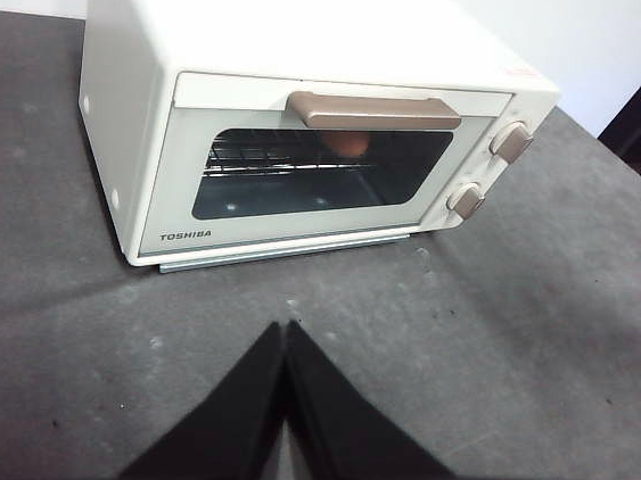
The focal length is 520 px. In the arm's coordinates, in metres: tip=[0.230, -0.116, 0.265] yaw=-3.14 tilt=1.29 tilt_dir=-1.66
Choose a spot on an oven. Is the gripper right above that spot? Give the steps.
Oven: pixel (255, 30)
Where the gripper would land: below the picture
Gap right in the picture ≈ -0.016 m
Gap up in the picture ≈ 0.262 m
Picture right, in the arm's axes = (cos(yaw), sin(yaw)) = (cos(-3.14), sin(-3.14)) = (-1.000, -0.002)
Picture up, in the arm's axes = (-sin(yaw), cos(yaw)) = (0.002, -1.000)
Move = gap right * picture right + gap up * picture up = -0.016 * (-1.000, -0.002) + 0.262 * (0.002, -1.000) = (0.017, -0.262) m
Target = tip + move = (0.230, -0.116) + (0.017, -0.262) = (0.247, -0.378) m
Length of the move = sqrt(0.017^2 + (-0.262)^2) = 0.263 m
Lined up (within 0.02 m)? 0.263 >= 0.02, so no
